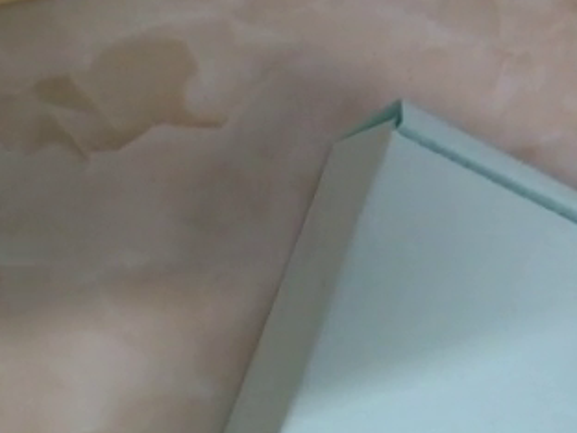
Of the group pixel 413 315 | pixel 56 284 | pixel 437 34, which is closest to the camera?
pixel 413 315

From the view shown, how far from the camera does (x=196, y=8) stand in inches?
7.59

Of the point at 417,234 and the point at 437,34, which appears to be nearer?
the point at 417,234

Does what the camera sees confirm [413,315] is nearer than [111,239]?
Yes

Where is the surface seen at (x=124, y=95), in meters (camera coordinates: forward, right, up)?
(0.186, -0.041, 0.031)

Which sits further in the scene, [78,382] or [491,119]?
[491,119]

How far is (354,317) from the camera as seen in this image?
0.503 feet

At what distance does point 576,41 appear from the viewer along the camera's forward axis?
0.747 feet

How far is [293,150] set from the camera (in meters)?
0.20

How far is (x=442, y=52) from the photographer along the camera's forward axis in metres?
0.21

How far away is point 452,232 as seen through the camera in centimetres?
16.2

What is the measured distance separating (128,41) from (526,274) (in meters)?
0.11

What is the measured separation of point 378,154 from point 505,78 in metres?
0.08

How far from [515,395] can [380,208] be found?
5.3 cm

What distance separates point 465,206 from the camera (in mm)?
163

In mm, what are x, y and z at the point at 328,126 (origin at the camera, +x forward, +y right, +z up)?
(200, 11, 25)

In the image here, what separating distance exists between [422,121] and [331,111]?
1.75 inches

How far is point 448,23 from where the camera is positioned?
0.21 metres

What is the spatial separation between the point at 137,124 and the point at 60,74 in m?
0.02

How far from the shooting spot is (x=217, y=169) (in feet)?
0.63

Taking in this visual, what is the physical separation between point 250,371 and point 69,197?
61mm

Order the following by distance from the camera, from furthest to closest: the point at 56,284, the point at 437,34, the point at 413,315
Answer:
the point at 437,34
the point at 56,284
the point at 413,315

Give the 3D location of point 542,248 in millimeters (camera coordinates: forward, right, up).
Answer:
(168, 60, -8)
